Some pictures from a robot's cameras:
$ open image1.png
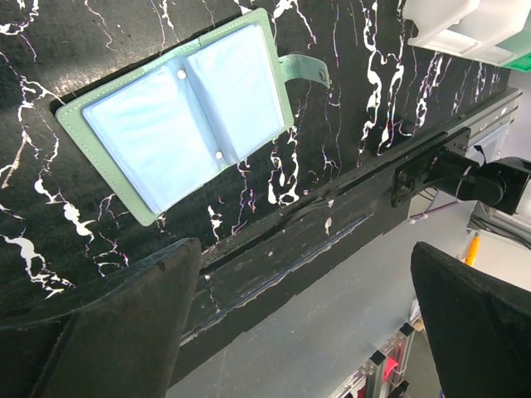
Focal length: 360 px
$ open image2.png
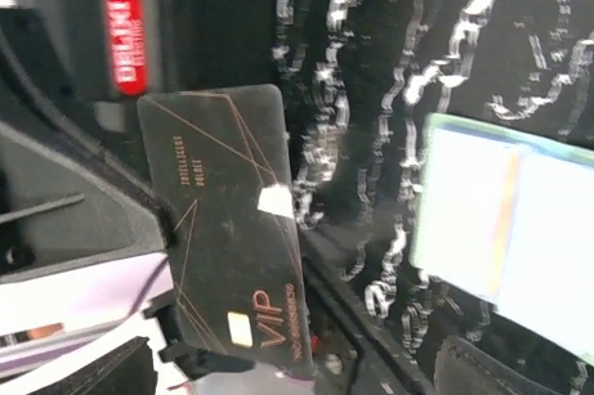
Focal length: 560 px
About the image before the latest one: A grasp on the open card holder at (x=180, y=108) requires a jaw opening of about 9.6 cm.
